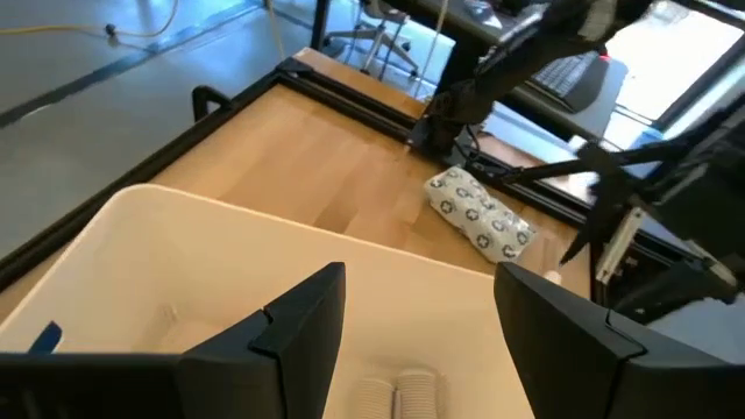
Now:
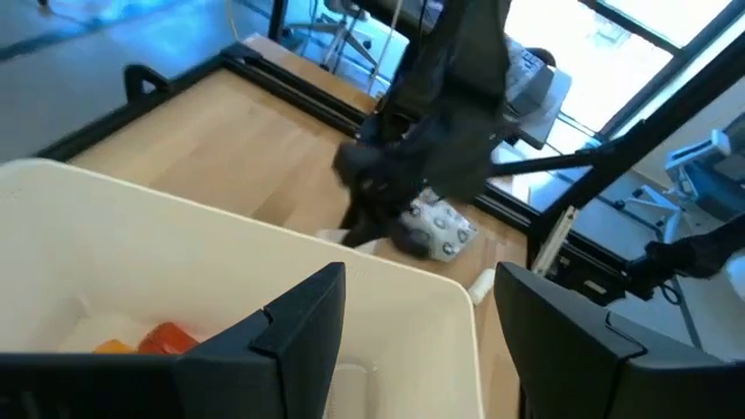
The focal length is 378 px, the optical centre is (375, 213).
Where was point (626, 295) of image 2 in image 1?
[704, 296]
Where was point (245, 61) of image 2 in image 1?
[297, 74]
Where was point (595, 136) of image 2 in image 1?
[652, 125]
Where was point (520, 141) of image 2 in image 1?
[576, 137]
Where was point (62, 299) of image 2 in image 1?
[159, 306]
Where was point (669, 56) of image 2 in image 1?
[738, 33]
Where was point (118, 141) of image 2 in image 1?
[191, 158]
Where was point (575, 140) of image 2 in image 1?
[631, 131]
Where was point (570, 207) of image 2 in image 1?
[637, 206]
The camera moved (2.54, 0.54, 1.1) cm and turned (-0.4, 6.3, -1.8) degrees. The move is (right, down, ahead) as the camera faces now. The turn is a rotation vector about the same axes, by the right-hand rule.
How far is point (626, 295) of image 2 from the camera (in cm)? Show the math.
Same point in image 1: (704, 296)
Lens distortion: small
With the camera's turn undone = (704, 296) rotated by (0.4, -6.3, 1.8) degrees = (634, 295)
Parallax in x = 634 − 626 = 8 px, too small to triangulate
Depth ≈ 79.3 cm
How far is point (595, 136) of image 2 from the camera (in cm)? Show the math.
Same point in image 1: (652, 125)
Lens distortion: small
With the camera's turn undone = (652, 125) rotated by (0.4, -6.3, 1.8) degrees = (595, 136)
Parallax in x = 595 − 595 = 0 px, too small to triangulate
Depth ≈ 337.9 cm
